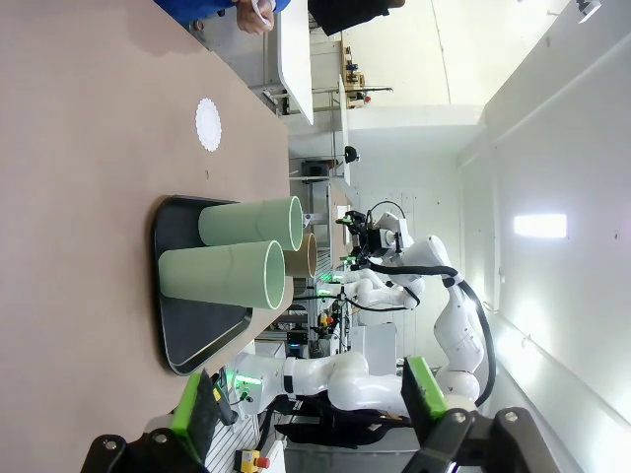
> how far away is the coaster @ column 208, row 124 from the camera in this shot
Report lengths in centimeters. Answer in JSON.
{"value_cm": 60}
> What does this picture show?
A sideways view from a gripper shows two light green cups and a brown one by a black tray on a tan table, with a scalloped white disc nearby and white robot arms in the background.
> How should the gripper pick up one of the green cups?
Grip it gently around its sides and keep it upright.
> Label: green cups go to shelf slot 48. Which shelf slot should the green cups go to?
Slot 48.
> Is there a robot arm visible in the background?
Yes, there is.
